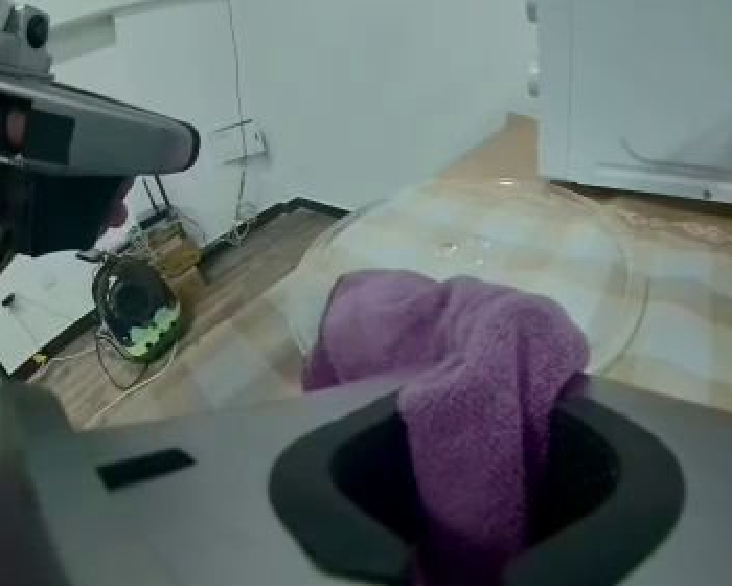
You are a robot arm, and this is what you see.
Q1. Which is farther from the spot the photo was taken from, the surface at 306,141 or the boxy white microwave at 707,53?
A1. The surface at 306,141 is further.

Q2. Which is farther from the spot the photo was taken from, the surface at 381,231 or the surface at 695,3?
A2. The surface at 381,231 is further.

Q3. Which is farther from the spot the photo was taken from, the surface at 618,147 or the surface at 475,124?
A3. The surface at 475,124 is further.

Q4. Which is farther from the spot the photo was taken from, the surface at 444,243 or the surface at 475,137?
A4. The surface at 475,137 is further.

